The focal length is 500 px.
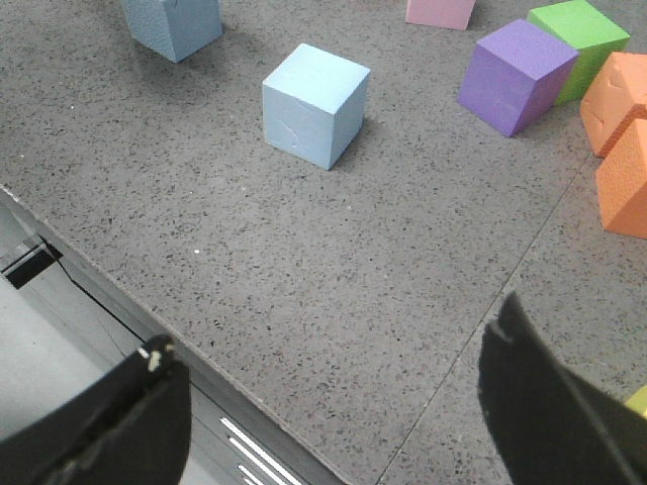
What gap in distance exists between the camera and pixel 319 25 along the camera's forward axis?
0.506 meters

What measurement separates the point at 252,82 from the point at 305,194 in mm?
138

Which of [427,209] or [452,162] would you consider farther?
[452,162]

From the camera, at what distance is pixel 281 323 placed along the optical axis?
31.3 cm

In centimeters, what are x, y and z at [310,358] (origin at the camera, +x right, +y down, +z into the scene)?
(-0.6, 7.7, 30.1)

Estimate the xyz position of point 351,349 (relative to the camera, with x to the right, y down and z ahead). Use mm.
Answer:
(19, 73, 306)

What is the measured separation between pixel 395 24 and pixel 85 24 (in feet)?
1.001

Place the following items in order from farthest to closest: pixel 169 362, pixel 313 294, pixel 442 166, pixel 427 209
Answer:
1. pixel 442 166
2. pixel 427 209
3. pixel 313 294
4. pixel 169 362

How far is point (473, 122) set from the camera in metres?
0.435

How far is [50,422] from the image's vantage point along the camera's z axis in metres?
0.079

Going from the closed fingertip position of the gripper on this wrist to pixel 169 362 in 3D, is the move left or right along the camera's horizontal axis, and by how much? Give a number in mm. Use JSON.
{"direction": "left", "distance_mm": 34}

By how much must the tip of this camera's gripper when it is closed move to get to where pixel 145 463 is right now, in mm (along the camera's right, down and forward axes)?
(-36, 11, -23)

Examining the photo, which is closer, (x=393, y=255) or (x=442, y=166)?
(x=393, y=255)

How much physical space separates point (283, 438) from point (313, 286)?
3.69 inches

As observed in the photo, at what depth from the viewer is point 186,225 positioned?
35.3cm

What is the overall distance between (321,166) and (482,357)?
0.289 m

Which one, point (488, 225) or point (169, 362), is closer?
point (169, 362)

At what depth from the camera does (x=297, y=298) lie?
1.065 ft

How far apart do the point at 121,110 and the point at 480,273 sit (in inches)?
12.33

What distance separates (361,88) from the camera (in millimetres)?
372

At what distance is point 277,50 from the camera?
478mm

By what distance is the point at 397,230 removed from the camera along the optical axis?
0.361 m

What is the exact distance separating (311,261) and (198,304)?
8.0 centimetres

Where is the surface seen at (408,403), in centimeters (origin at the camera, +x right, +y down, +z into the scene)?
(5.1, 10.0, 28.9)

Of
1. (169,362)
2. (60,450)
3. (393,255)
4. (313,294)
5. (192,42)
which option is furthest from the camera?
(192,42)

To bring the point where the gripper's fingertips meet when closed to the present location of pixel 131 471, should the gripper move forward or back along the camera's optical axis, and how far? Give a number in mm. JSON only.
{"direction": "back", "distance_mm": 28}

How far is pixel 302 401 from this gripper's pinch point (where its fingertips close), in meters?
0.183
